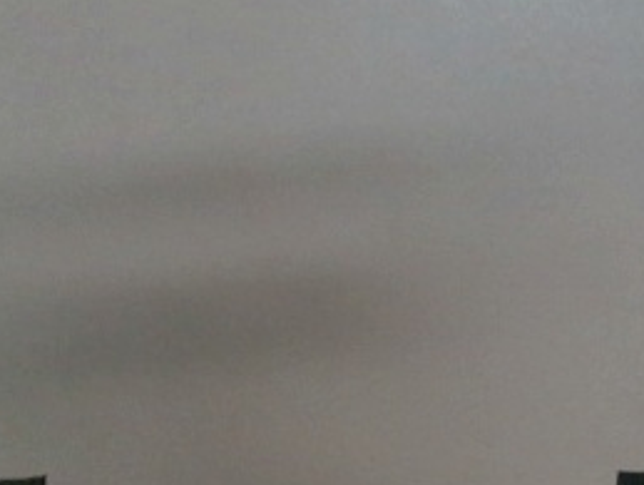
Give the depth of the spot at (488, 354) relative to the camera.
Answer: About 59.8 cm.
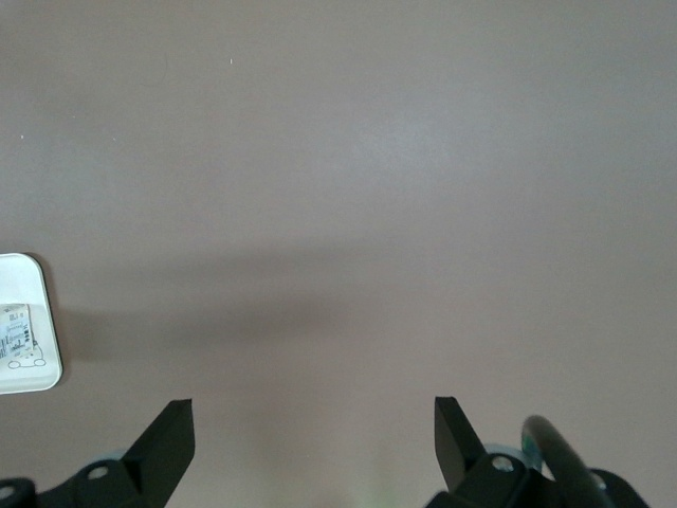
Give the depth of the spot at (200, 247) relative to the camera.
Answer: About 61.1 cm.
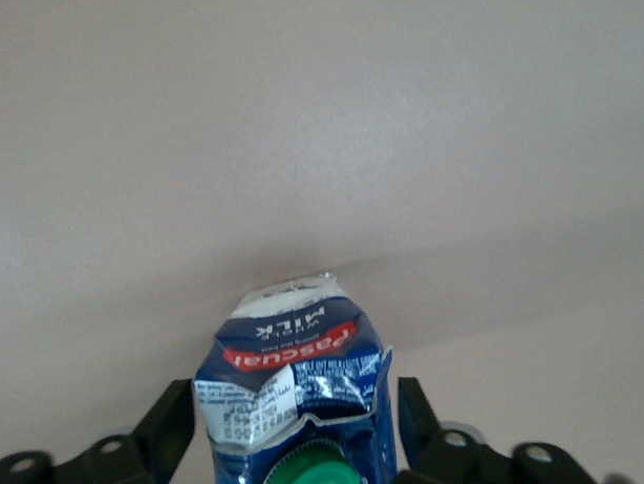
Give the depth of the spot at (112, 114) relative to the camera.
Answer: About 30.1 cm.
